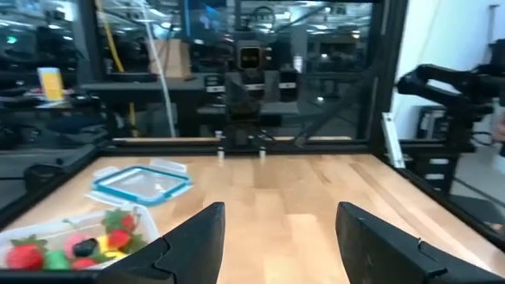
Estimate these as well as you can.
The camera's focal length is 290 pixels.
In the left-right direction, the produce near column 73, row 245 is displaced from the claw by 21 cm to the left.
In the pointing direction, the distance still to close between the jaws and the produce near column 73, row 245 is 18 cm.
